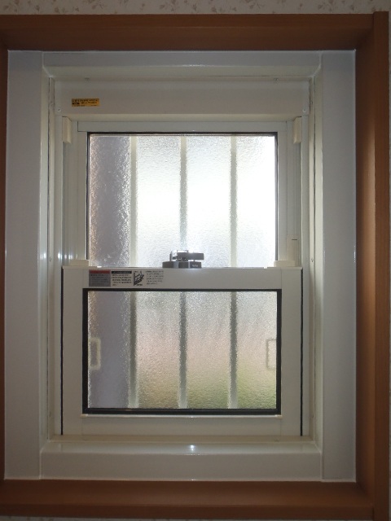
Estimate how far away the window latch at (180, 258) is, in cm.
96.6
